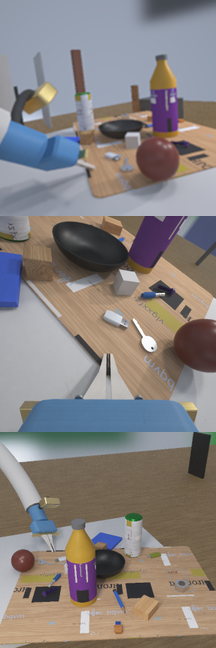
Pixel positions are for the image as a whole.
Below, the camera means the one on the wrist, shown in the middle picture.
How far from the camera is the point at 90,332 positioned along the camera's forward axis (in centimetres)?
15.5

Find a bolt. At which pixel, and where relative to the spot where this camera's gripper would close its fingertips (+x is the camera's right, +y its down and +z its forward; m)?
(166, 289), offset (0.123, -0.108, 0.118)

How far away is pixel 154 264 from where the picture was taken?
27.0 cm

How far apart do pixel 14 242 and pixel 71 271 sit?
0.10 metres

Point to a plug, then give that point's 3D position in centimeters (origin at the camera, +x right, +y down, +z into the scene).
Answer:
(116, 319), at (1.1, -0.6, 17.1)

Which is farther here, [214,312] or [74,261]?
[214,312]

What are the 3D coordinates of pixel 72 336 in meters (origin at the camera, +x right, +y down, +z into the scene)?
(-0.043, 0.015, 0.147)

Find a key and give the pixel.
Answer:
[145,340]

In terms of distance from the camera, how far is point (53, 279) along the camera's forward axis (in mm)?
184

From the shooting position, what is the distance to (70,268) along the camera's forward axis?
211 millimetres

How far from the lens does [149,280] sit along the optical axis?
275 millimetres

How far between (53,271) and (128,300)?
13.0cm

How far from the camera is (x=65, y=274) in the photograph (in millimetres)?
199

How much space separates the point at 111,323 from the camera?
0.570 feet

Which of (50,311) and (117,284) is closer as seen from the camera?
(50,311)

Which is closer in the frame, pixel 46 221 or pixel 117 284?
pixel 117 284

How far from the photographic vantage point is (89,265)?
0.18 metres

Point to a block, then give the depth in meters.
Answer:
(125, 282), 0.195 meters

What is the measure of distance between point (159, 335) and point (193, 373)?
69 mm

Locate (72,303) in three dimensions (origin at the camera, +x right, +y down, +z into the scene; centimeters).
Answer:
(-5.0, -2.8, 17.1)

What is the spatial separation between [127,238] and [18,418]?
1.479 ft

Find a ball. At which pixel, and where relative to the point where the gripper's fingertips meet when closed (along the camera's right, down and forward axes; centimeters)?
[197, 344], offset (9.7, -1.3, -0.7)

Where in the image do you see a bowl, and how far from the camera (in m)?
(90, 246), 0.260 m
